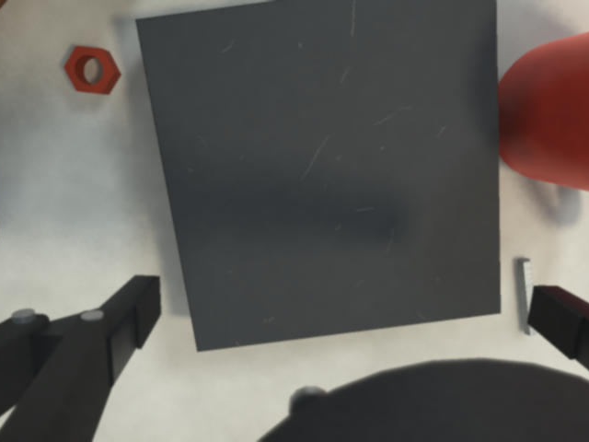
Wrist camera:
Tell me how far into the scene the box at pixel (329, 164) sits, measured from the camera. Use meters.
0.182 meters
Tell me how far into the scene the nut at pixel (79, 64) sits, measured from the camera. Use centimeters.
19.4 centimeters
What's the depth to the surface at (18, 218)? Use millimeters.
214 millimeters
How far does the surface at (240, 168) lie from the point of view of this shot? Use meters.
0.180 meters
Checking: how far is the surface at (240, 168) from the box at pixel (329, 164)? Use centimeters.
3.6 centimeters
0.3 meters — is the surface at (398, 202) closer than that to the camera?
yep
